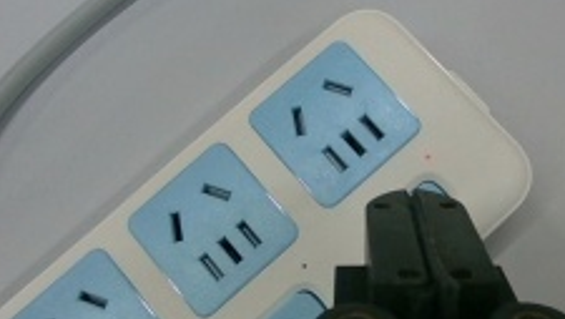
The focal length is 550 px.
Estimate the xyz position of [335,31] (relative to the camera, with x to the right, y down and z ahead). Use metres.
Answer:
(0.015, -0.035, 0.153)

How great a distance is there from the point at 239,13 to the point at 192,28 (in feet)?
0.056

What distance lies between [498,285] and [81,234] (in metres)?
0.147

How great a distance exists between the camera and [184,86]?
0.627 feet

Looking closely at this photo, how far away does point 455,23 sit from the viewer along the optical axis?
178 millimetres

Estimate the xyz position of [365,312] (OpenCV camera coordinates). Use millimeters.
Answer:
(11, 21, 72)

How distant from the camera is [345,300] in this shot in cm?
8.5

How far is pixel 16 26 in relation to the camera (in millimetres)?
209

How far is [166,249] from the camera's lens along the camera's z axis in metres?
0.147

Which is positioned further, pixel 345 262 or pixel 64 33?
pixel 64 33

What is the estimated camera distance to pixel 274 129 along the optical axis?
14.9 cm

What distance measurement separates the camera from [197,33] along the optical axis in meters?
0.195

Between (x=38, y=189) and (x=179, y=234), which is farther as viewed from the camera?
(x=38, y=189)

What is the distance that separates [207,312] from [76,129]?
0.287ft

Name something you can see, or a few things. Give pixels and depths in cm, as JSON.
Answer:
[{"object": "white power strip", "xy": [212, 237], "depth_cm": 14.5}]

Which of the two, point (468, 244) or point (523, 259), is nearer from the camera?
point (468, 244)

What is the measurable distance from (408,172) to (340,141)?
20 mm

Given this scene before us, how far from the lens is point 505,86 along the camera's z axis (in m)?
0.169
